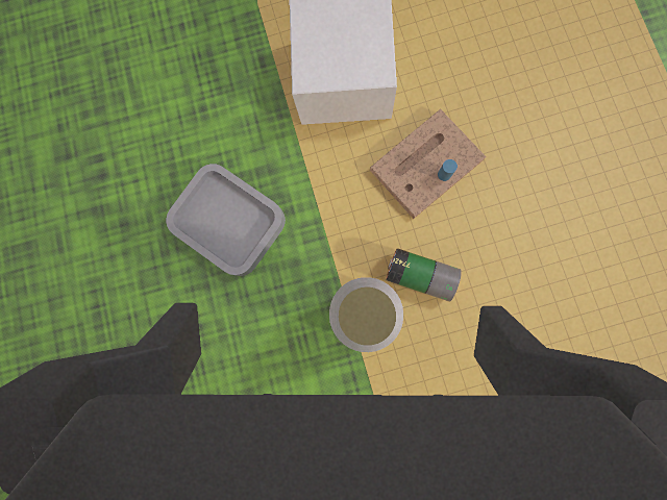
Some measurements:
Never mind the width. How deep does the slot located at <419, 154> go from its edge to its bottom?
about 0.5cm
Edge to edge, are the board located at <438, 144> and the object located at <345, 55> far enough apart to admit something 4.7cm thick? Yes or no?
no
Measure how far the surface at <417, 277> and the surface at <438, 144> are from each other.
about 11.3cm
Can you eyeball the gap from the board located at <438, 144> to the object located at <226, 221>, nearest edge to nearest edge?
about 7.9cm
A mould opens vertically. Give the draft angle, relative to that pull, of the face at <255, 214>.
about 90 deg
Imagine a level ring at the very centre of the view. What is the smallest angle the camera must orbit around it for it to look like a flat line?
about 82 deg
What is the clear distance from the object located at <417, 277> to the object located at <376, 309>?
about 0.7cm
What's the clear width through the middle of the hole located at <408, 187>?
about 0.6cm
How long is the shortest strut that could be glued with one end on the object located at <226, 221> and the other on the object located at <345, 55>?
about 6.8cm
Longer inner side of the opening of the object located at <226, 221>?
about 7.0cm
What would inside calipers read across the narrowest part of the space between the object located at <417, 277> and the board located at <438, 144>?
about 2.9cm
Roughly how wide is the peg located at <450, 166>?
about 1.1cm
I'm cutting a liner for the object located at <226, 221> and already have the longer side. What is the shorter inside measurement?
about 5.5cm
